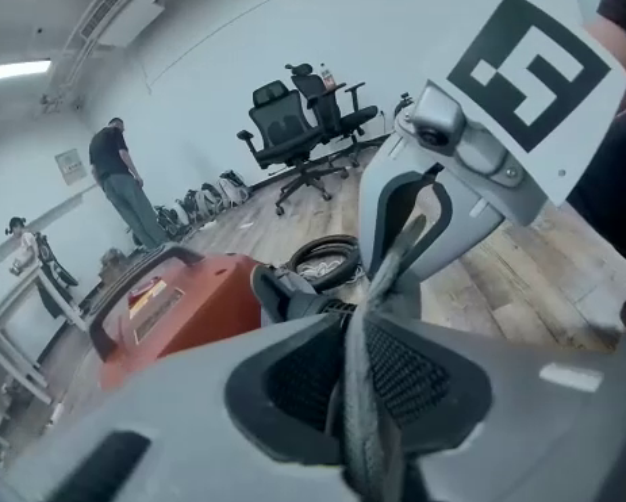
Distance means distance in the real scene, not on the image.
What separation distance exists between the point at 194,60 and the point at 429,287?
3.530 meters

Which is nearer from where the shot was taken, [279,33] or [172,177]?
[279,33]

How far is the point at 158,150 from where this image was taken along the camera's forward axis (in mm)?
2718

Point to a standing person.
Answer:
(121, 177)

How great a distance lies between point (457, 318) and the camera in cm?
44.1

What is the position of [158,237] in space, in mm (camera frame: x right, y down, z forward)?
(-2139, -114, 2579)

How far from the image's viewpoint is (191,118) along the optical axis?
93.08 inches

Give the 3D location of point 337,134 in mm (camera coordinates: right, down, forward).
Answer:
(218, -1147, 1803)

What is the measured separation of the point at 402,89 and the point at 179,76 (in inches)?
119.82

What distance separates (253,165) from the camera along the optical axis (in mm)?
2675

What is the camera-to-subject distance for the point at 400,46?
4.884 feet

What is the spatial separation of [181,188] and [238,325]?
372.1 centimetres

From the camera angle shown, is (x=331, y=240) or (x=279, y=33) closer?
(x=331, y=240)

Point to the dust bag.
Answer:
[396,259]

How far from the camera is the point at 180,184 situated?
9.886 feet

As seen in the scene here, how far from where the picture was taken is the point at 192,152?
2662 millimetres

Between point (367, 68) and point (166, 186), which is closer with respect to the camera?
point (367, 68)

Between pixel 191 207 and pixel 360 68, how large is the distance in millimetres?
3020

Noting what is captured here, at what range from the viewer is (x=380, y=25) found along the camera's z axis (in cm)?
137.2
